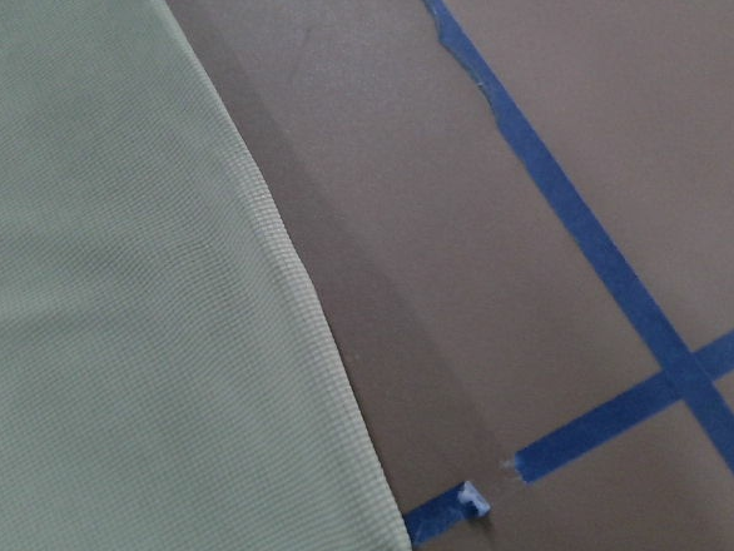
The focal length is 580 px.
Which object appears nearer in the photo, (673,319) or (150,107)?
(673,319)

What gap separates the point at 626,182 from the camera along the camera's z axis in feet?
0.634

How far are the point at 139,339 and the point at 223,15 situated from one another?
0.132m

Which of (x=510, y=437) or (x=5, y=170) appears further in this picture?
(x=5, y=170)

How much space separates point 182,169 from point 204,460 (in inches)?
4.15

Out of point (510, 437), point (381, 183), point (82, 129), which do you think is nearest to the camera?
point (510, 437)

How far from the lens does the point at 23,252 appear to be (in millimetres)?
221

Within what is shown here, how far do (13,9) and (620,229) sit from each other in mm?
263

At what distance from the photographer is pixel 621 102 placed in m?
0.199

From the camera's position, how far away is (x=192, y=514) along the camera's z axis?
0.188m

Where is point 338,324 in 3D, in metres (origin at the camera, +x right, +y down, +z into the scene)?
(-0.010, 0.017, 0.198)

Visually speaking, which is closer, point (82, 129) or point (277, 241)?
point (277, 241)

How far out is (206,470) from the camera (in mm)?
190

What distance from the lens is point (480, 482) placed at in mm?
180

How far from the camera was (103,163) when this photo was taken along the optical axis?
0.733 ft

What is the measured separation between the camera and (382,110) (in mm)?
212

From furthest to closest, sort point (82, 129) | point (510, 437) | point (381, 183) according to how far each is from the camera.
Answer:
point (82, 129) > point (381, 183) > point (510, 437)

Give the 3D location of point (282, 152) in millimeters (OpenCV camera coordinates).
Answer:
(-31, -46, 215)

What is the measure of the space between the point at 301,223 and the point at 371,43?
0.243ft

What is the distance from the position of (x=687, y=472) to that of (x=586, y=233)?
0.078 m

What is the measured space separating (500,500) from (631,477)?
1.55 inches

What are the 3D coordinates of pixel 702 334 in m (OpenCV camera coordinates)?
(0.103, 0.018, 0.180)

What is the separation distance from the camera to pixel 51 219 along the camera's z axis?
0.222 metres
